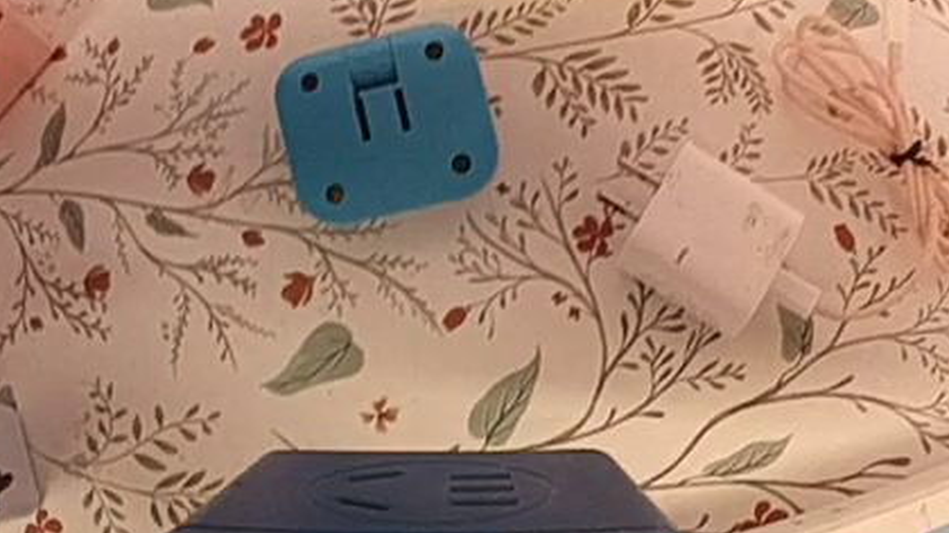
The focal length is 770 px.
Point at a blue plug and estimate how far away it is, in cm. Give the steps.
Location: (389, 129)
Opposite edges: (287, 152), (489, 101)
Size in pixels = √((489 − 287)² + (152 − 101)²) = 208 px
Physical size ≈ 6.4 cm
Distance from the camera = focal length × physical size ÷ size in pixels = 770 × 6.4 ÷ 208 = 23.7 cm
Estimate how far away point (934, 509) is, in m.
0.18
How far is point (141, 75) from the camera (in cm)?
27.7
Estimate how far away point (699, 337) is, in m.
0.23
